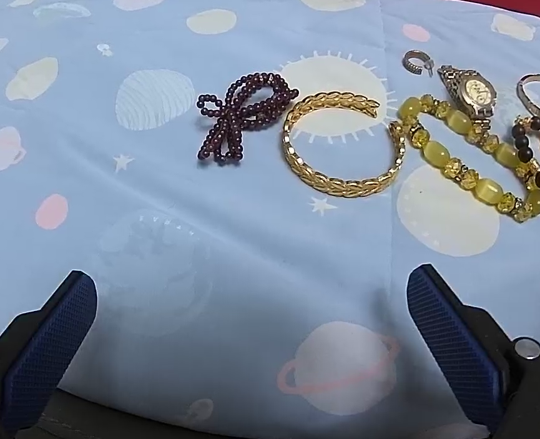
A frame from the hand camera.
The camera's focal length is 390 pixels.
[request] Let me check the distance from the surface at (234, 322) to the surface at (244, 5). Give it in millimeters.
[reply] Around 214 millimeters.
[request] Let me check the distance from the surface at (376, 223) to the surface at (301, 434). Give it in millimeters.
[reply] Around 88 millimeters.
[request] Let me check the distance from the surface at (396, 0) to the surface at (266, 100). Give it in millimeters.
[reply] Around 150 millimeters.
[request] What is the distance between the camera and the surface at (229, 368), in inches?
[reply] Around 5 inches.
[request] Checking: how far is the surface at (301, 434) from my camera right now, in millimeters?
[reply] Around 118 millimeters.
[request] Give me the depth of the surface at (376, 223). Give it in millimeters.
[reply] Around 156 millimeters.
